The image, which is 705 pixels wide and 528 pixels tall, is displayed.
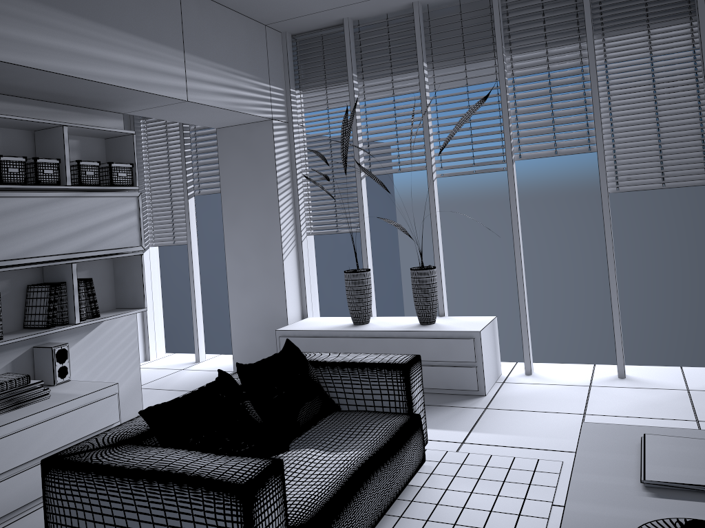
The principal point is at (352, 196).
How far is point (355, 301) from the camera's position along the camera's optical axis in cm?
482

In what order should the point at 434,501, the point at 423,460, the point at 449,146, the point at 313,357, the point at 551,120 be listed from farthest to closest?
1. the point at 449,146
2. the point at 551,120
3. the point at 313,357
4. the point at 423,460
5. the point at 434,501

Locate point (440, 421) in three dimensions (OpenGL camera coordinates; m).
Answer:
(0.55, -1.40, -3.78)

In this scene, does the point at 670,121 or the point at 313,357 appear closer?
the point at 313,357

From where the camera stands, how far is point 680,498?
1.83 meters

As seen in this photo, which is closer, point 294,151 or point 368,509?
point 368,509

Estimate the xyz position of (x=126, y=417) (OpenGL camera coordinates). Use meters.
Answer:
(-1.60, -1.57, -4.30)

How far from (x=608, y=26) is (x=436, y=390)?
2966 mm

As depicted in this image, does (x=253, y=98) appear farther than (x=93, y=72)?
Yes

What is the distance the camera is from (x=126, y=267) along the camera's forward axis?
4249mm

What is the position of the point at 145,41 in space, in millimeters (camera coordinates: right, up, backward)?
(-1346, 1010, -3949)

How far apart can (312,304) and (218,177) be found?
159 cm

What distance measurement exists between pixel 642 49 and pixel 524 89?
87 centimetres

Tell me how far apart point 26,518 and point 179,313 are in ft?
28.2

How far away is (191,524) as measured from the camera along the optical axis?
6.12ft

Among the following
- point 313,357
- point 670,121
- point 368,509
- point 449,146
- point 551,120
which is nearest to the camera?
point 368,509

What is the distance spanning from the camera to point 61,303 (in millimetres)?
3642

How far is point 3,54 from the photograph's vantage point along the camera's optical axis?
3026 mm

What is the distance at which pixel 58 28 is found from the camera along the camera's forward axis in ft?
11.0

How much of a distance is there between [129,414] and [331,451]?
230cm

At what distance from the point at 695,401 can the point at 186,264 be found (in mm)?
9405

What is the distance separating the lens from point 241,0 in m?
4.69

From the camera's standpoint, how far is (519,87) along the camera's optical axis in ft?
15.8
